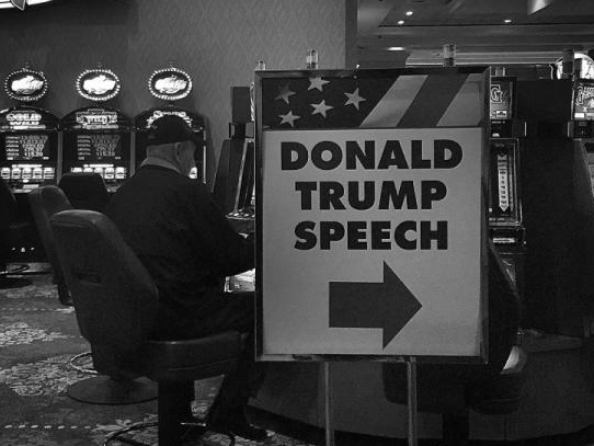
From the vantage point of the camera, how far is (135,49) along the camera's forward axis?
23.6 feet

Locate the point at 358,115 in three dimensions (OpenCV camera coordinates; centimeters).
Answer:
(11, -20, 152)

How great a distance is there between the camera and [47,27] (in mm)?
7167

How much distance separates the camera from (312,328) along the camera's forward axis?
1.52 metres

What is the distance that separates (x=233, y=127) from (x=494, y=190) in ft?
5.61

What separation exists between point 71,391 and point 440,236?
8.17 ft

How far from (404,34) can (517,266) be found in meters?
14.4

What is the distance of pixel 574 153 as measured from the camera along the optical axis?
293 centimetres

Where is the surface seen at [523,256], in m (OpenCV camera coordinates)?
(0.84, 0.12, 3.08)

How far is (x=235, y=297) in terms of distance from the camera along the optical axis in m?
2.72

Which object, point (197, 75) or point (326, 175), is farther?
point (197, 75)

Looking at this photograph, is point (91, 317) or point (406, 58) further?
point (406, 58)

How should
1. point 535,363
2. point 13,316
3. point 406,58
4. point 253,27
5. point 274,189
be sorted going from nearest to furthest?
point 274,189 < point 535,363 < point 13,316 < point 253,27 < point 406,58

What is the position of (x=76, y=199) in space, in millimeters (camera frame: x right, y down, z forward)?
(-1696, -177, 6193)

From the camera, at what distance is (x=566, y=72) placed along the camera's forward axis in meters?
4.04

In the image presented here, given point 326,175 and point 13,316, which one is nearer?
point 326,175

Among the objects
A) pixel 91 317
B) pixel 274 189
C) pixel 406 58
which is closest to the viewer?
pixel 274 189

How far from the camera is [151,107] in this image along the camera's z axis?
683 cm

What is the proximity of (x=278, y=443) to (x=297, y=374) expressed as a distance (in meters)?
0.25

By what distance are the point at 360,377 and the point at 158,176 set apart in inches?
39.7

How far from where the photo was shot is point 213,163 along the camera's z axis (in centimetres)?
712

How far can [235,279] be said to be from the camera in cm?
294

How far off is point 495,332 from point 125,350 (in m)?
1.07
